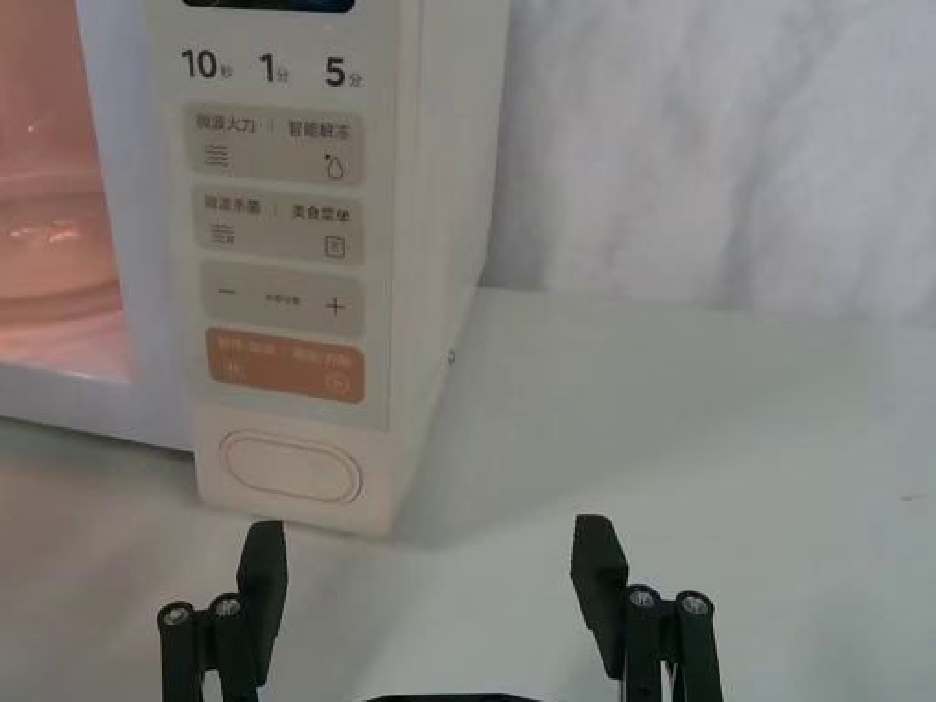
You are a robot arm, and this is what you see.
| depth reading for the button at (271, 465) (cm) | 27.8 |
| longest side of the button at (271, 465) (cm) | 5.5 |
